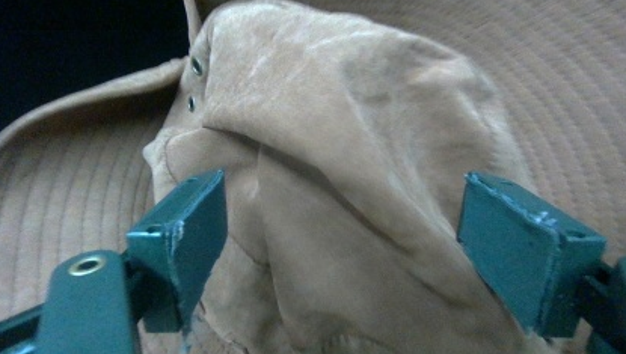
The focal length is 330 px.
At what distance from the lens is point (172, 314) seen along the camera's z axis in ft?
0.23

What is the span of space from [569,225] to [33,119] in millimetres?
219

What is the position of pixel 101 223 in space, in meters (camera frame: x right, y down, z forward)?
(-0.115, 0.025, 0.176)

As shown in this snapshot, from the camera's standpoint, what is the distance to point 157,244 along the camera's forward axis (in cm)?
6.5

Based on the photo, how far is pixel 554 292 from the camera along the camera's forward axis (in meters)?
0.07

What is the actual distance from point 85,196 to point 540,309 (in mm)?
205

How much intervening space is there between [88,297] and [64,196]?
0.15m

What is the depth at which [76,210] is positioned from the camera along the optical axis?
0.569 feet

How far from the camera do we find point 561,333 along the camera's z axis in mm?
68

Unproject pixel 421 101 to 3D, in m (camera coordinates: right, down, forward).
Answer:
(0.035, -0.024, 0.106)

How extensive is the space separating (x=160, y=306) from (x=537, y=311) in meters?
0.08

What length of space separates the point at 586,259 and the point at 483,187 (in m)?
0.03

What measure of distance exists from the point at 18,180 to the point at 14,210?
1.6 centimetres

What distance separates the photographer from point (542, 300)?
0.221ft

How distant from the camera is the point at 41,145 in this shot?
171 mm

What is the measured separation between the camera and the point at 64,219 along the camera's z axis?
0.17 metres

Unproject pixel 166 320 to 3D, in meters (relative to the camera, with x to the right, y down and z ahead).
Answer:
(-0.031, 0.031, 0.070)

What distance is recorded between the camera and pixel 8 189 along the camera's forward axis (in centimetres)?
16.3
